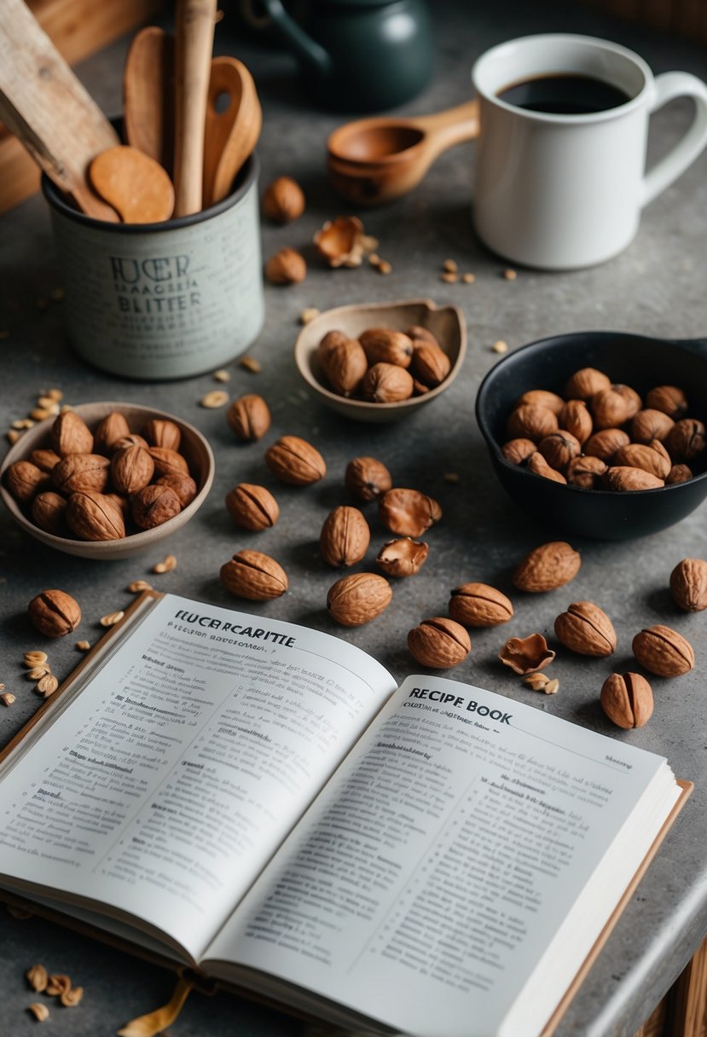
Please tell me the depth of the wooden measuring spoon at (394,152) as seen from the camera.
=> I'd say 125.8 centimeters.
What's the camera depth reading for the small wooden bowl at (379,317)?
=> It's roughly 110.9 centimeters from the lens.
Would you say the hickory nut at (254,576) lies more than 54 centimeters from where the camera is?
=> Yes
Along the viewing direction, how far away is the bowl full of nuts at (381,356)?
=> About 107.2 centimeters.
At what distance from the camera does the point at (328,327) appear?
=> It's about 109.9 centimeters away.
I want to know how far the wooden spoon at (228,125) is from the camera.
=> Looks like 110.6 centimeters.
